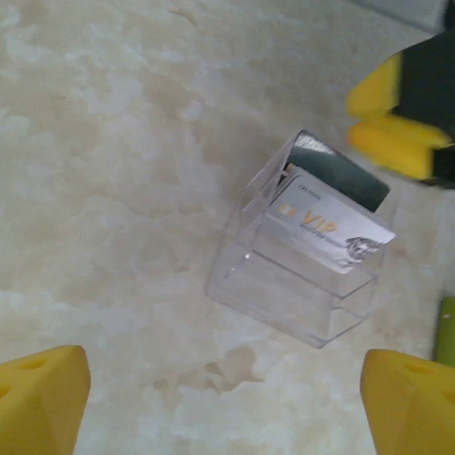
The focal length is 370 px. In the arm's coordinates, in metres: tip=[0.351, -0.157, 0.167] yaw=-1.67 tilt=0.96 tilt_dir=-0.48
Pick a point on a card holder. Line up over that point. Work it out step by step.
Card holder: at (290, 285)
Spot straight below the gripper: (103, 379)
Error right in the picture: about 0.135 m
Error up in the picture: about 0.072 m
Picture right, in the arm's axes = (cos(yaw), sin(yaw)) = (cos(-1.67), sin(-1.67)) = (-0.099, -0.995)
Picture up, in the arm's axes = (-sin(yaw), cos(yaw)) = (0.995, -0.099)
Move = error right * picture right + error up * picture up = 0.135 * (-0.099, -0.995) + 0.072 * (0.995, -0.099) = (0.058, -0.141) m
Target = tip + move = (0.351, -0.157) + (0.058, -0.141) = (0.409, -0.298) m
Length of the move = sqrt(0.058^2 + (-0.141)^2) = 0.152 m
Lined up before the move (within 0.02 m)? 0.152 >= 0.02, so no
